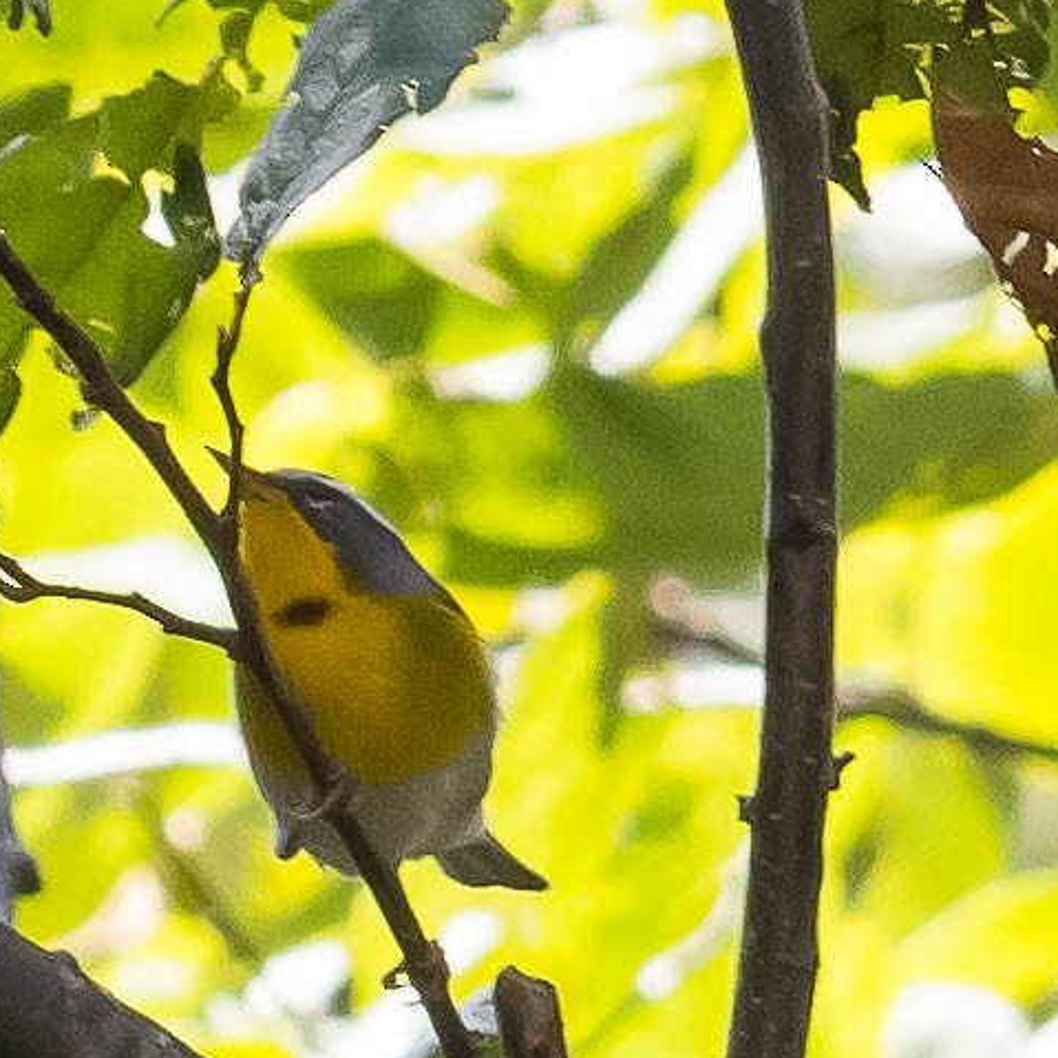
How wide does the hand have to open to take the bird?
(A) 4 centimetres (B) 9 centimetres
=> A
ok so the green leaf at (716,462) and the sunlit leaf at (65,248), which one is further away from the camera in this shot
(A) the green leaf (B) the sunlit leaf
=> A
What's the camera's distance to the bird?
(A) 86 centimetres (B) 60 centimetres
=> B
